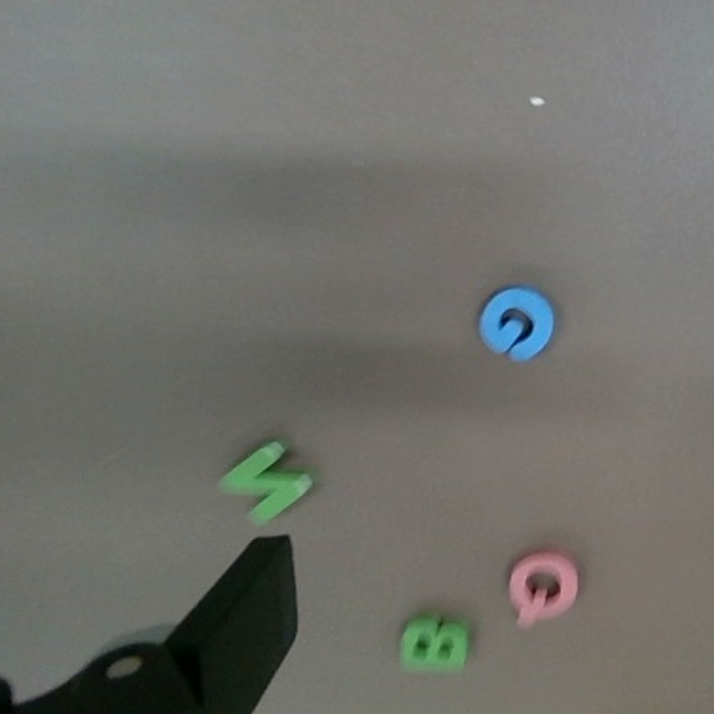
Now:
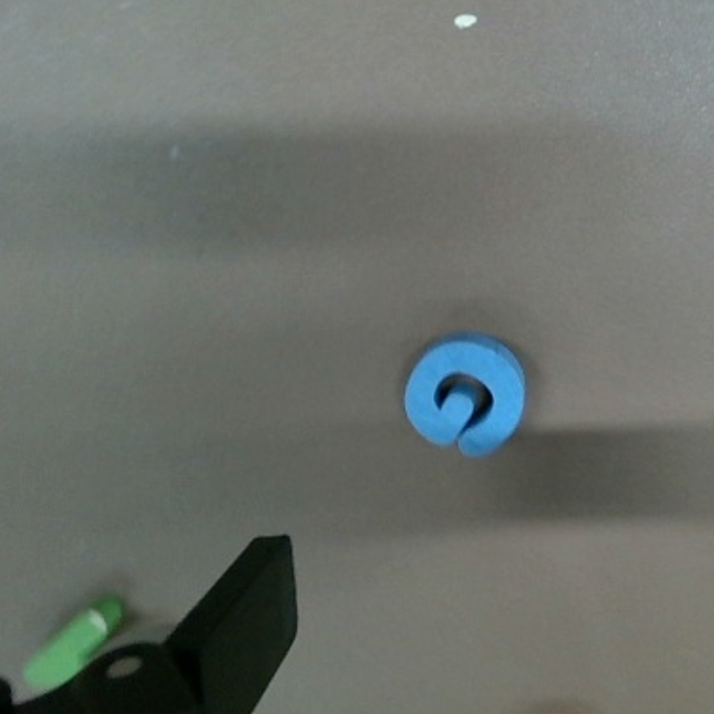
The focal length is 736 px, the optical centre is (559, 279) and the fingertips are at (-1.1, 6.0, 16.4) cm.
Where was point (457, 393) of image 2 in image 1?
[513, 321]
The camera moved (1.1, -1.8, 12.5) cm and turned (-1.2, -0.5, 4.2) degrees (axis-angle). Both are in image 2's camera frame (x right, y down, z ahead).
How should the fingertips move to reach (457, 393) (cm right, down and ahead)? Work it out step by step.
Same point in image 1: (513, 321)
Lens distortion: small
Without the rotation = (513, 321) rotated by (1.2, 0.5, -4.2) degrees = (522, 309)
Shift in y = 309 - 393 = -84 px
Pixels from centre = 309 - 279 = 30 px
Depth = (focal length · move down - pixels from centre · move ahead) / shift = (736 · (-1.8) - 30 · 12.5) / (-84) = (-1324.8 - 375) / (-84) = -1699.8 / (-84) = 20.2 cm
Right of the camera = (x - centre x) · depth / focal length = (457 - 559) · 20.2 / 736 = -2.8 cm
Down from the camera = (y - centre y) · depth / focal length = (393 - 279) · 20.2 / 736 = 3.1 cm
From the fingertips = (right, down, depth) - fingertips = (-2.8, 3.1, 20.2) - (-1.1, 6.0, 16.4) = (-1.7, -2.9, 3.8) cm
Is that point where the fingertips would close? no
